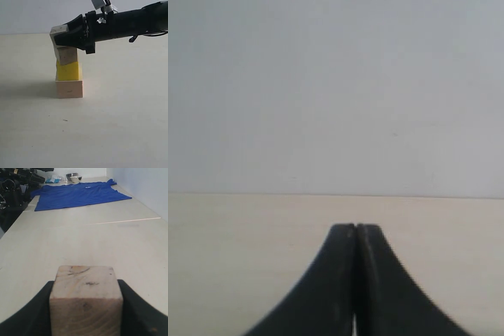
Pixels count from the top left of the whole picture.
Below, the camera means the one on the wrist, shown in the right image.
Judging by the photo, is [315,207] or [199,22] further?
[315,207]

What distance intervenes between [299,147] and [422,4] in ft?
1.01

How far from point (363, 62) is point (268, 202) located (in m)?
0.29

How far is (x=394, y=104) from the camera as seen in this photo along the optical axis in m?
0.70

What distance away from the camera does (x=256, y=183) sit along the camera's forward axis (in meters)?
0.77

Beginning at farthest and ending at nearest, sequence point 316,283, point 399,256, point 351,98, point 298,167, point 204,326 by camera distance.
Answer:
point 298,167 > point 351,98 > point 399,256 > point 204,326 > point 316,283

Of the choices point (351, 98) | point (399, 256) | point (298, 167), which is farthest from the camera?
point (298, 167)

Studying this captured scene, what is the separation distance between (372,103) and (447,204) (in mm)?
234

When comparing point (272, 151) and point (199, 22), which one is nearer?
point (199, 22)

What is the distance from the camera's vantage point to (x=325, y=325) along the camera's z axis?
7.1cm

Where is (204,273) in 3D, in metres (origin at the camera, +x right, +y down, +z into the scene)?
(-0.173, 0.138, 0.580)

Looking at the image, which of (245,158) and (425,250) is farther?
(245,158)

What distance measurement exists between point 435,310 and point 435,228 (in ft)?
2.10

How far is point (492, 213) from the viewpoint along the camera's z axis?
2.439 feet

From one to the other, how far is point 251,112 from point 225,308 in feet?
1.04

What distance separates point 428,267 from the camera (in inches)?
23.78

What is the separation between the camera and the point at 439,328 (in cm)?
7.0

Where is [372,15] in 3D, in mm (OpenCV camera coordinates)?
(56, -235, 637)

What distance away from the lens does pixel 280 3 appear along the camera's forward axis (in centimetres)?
62.6

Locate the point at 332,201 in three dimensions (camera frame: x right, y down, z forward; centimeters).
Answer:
(-0.7, 5.9, 76.0)

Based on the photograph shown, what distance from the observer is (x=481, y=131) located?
2.403ft

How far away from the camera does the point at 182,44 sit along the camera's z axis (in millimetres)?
653

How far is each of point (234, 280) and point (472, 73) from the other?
1.584 feet
